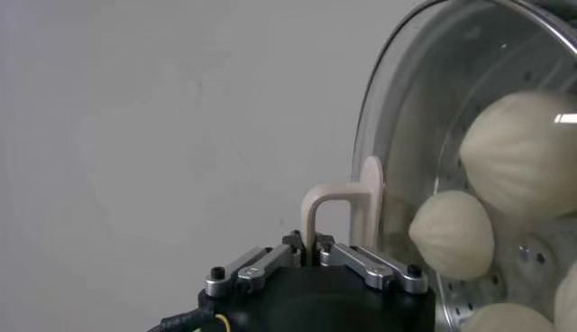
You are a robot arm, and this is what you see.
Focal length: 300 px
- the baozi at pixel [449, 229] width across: 62 millimetres
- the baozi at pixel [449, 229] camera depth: 239 millimetres
